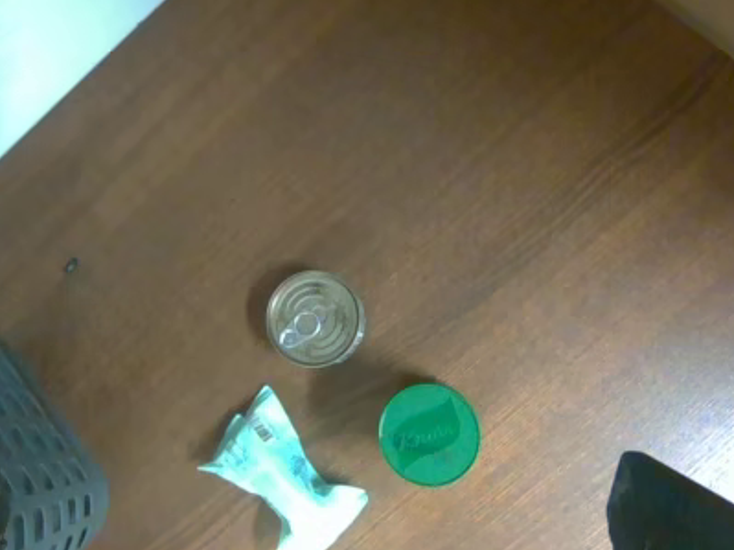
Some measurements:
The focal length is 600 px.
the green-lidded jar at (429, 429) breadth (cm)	6.4
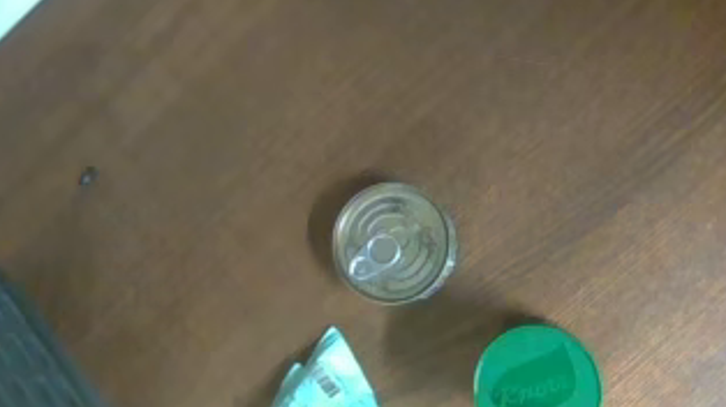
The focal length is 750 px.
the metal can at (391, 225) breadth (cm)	7.7
